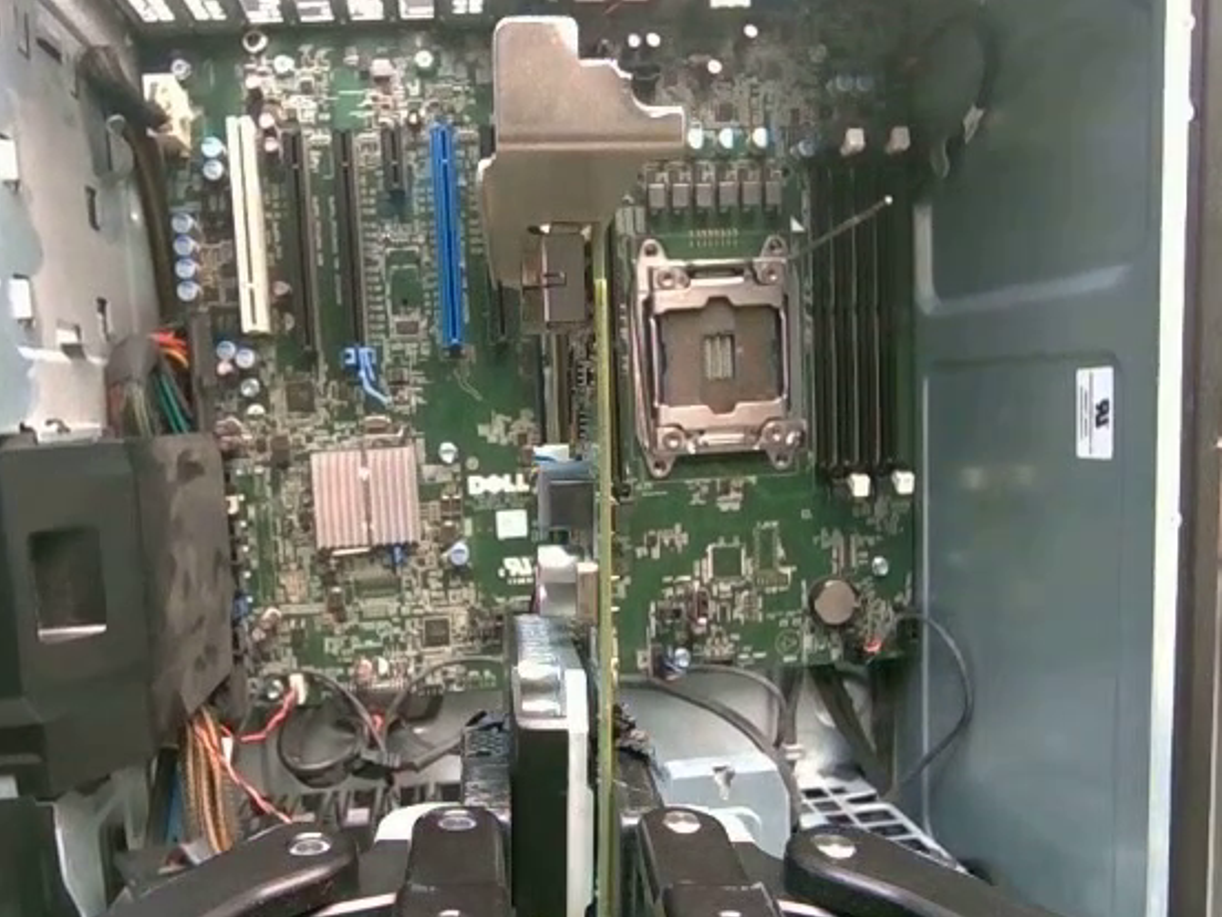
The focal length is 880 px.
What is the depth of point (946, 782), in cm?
39.0
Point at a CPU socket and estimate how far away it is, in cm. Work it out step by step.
Location: (718, 373)
Opposite edges: (712, 263), (722, 453)
Apparent size = √((722 − 712)² + (453 − 263)²) = 190 px
Physical size ≈ 8.3 cm
Distance from the camera = focal length × physical size / apparent size = 880 × 8.3 / 190 = 38.4 cm
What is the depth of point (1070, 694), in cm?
30.3
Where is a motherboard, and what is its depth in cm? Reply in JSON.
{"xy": [404, 428], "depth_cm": 37.5}
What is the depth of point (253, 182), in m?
0.35
